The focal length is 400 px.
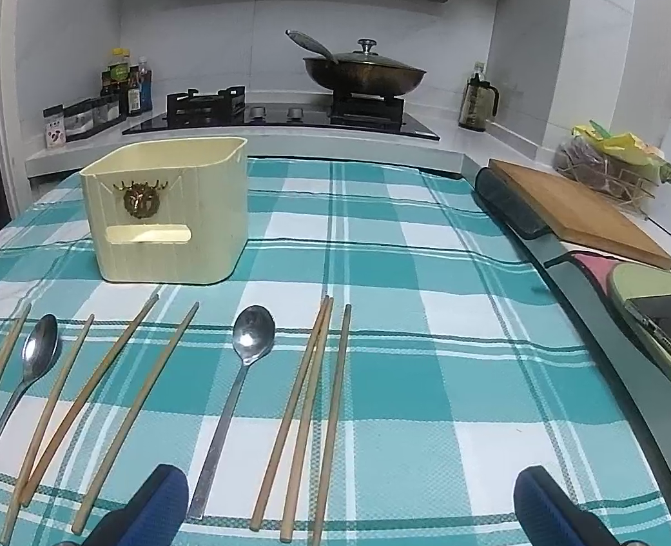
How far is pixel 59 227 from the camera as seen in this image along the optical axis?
51.0cm

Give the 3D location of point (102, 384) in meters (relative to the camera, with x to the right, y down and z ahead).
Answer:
(-0.183, 0.078, 0.261)

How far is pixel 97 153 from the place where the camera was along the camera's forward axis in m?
0.743

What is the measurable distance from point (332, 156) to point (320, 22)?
68.5 cm

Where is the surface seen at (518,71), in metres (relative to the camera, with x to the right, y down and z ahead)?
(0.507, -0.609, 0.953)

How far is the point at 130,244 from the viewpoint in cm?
36.1

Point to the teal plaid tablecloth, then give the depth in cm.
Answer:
(421, 394), 28.0 cm

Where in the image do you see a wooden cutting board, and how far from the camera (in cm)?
(582, 210), 49.2 cm

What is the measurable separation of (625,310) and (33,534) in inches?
18.85

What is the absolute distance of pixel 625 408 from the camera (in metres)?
0.272

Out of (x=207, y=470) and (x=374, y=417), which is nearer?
(x=207, y=470)

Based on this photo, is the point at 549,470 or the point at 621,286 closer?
the point at 549,470

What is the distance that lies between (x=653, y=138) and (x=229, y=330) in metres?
0.947

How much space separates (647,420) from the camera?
23.9 centimetres

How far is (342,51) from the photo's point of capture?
117.1 cm

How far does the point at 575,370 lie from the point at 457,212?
36.3 cm

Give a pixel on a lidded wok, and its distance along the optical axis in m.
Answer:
(363, 71), 0.862 m

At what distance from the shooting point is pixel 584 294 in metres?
0.353

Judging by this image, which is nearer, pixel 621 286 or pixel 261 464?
pixel 261 464

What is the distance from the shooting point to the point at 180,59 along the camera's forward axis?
1.152m

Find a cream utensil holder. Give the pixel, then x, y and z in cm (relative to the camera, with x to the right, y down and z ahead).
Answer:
(169, 210), at (-15.2, -6.2, 34.3)
